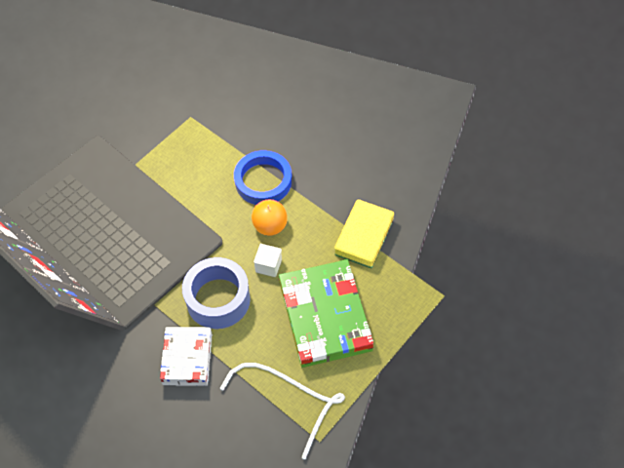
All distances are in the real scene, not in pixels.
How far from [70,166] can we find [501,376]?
1.177 metres

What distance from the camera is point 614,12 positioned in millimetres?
2730

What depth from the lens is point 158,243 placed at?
4.650ft

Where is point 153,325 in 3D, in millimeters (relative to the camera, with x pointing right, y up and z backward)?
(-254, -146, -1356)

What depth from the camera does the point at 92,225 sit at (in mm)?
1436

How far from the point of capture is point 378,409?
2.057m

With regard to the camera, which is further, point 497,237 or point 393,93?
point 497,237

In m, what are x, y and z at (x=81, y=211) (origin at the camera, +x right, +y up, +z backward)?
(-0.395, 0.039, -1.452)

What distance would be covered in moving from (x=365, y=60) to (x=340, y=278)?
0.498 meters

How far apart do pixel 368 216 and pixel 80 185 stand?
1.655 feet

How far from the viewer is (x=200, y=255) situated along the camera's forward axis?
1404 millimetres

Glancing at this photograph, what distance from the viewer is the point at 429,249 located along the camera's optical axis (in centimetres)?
228.5

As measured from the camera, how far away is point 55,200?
4.797 ft

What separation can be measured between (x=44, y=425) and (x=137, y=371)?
6.19 inches

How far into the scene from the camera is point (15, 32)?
1687mm

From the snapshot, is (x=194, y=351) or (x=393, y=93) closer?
(x=194, y=351)

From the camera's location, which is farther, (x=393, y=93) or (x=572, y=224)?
(x=572, y=224)
